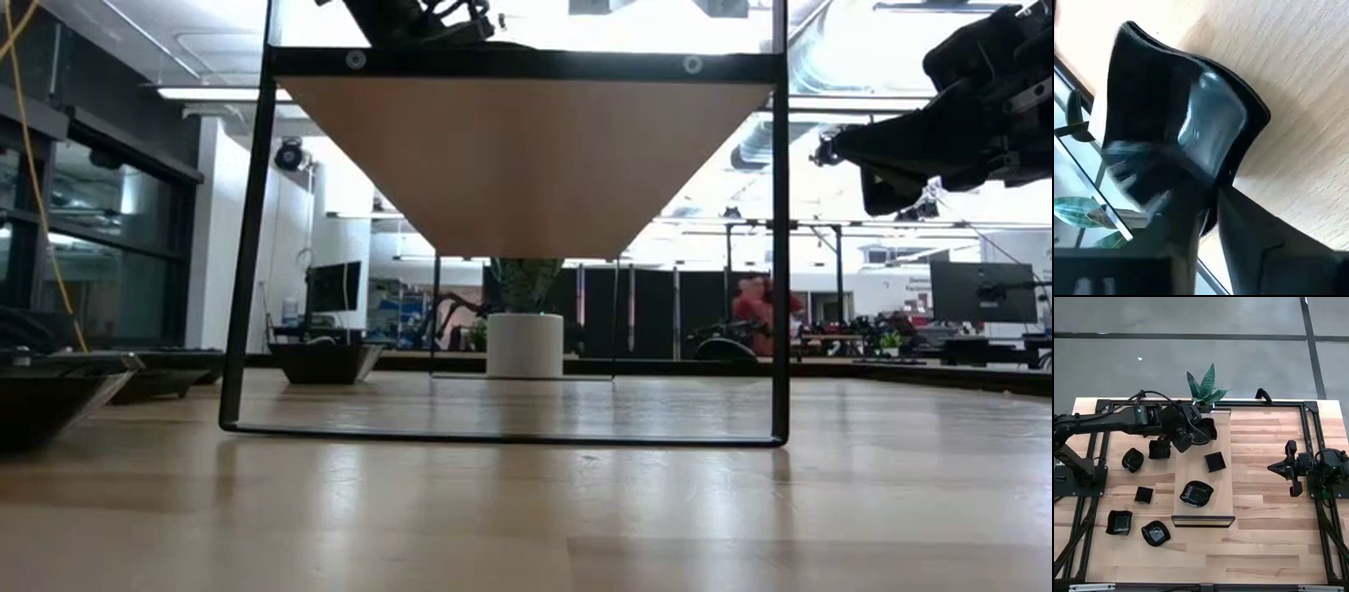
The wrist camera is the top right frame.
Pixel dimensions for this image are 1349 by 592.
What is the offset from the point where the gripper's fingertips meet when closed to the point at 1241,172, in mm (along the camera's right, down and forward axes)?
(18, -6, 46)

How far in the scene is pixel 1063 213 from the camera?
262mm

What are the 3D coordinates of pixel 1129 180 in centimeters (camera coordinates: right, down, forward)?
(-3.8, 1.8, 13.8)

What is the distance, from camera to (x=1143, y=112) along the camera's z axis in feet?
0.49

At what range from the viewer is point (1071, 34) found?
1.516 feet

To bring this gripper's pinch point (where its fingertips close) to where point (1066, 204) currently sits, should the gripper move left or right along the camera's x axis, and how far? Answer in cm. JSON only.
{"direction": "left", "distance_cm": 14.2}

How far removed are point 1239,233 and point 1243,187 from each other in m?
0.08

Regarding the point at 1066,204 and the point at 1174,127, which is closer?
the point at 1174,127

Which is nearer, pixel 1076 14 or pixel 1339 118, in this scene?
pixel 1339 118

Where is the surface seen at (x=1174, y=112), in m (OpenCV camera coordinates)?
(-0.015, -0.020, 0.146)

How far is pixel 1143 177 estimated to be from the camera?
0.14 m

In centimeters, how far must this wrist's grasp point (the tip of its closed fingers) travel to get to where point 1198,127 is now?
3.9

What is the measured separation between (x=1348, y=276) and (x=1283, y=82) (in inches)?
4.07

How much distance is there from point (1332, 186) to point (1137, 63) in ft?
0.37

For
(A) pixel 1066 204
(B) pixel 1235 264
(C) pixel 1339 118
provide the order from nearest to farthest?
(B) pixel 1235 264
(C) pixel 1339 118
(A) pixel 1066 204

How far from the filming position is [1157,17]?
16.6cm

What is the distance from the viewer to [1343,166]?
0.12 metres

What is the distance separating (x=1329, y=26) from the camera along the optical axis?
0.11m

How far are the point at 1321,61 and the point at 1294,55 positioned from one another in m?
0.01

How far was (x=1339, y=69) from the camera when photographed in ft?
0.36

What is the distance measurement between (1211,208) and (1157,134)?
65 mm

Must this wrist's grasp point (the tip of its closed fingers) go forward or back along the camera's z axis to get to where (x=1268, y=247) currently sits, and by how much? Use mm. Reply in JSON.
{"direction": "back", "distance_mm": 50}

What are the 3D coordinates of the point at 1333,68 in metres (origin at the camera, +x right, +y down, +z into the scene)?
(0.054, -0.033, 0.112)

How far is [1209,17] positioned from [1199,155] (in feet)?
0.25

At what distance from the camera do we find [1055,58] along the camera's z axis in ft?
1.67

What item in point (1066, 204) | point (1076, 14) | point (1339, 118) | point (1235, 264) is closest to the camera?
point (1235, 264)
